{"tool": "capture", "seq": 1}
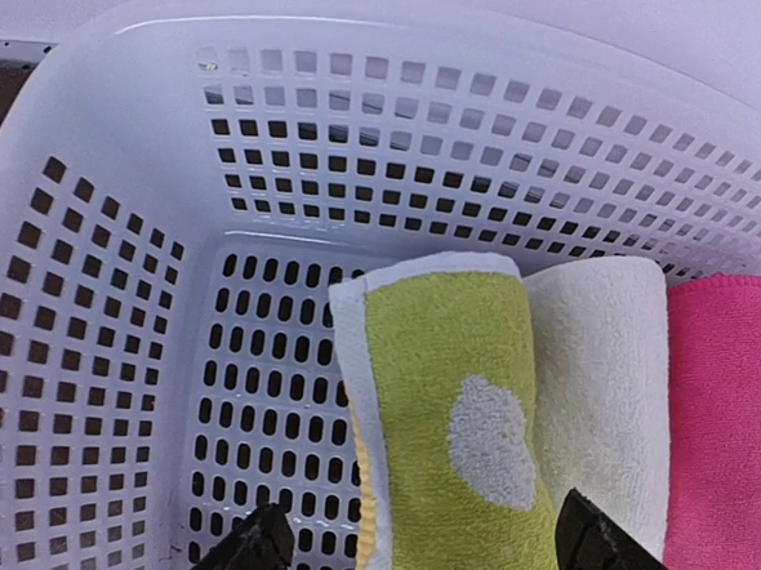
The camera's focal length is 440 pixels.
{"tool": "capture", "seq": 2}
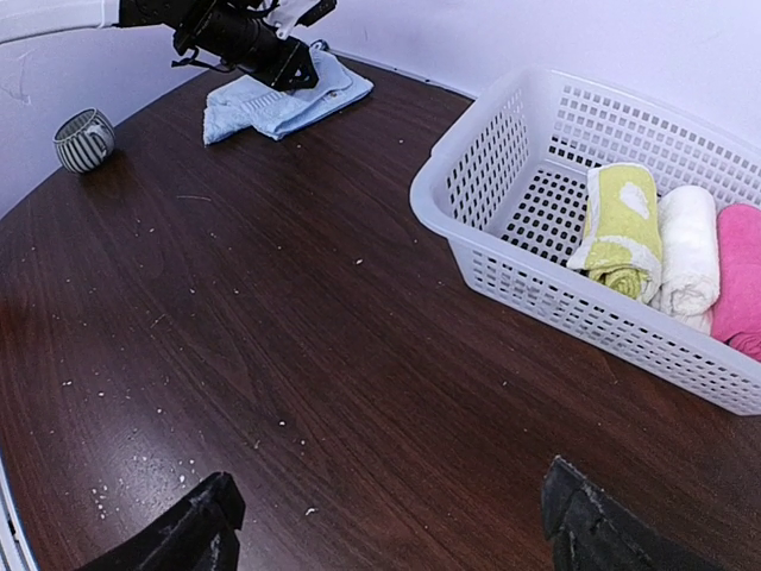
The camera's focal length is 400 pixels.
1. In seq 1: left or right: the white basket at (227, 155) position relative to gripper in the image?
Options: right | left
left
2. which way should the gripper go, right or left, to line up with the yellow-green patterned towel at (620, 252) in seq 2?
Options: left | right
right
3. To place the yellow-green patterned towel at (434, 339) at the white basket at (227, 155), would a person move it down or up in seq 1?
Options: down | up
up
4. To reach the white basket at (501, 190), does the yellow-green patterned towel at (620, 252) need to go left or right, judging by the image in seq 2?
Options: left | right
left
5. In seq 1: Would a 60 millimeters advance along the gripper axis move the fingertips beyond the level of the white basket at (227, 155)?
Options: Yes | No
No
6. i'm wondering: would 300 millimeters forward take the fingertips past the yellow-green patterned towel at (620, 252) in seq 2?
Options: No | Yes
Yes
